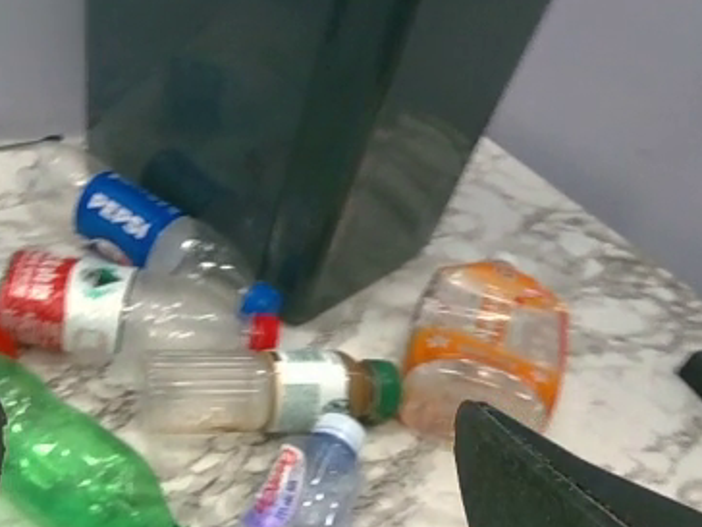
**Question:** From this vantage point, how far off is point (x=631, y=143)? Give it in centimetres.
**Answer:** 87.1 cm

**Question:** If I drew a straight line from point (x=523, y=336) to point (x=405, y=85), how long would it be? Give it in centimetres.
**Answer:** 19.3 cm

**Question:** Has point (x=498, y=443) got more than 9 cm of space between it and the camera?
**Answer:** yes

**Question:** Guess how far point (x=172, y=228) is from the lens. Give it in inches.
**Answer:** 21.4 in

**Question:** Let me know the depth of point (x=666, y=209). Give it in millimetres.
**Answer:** 848 mm

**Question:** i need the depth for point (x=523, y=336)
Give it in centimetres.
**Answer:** 53.8 cm

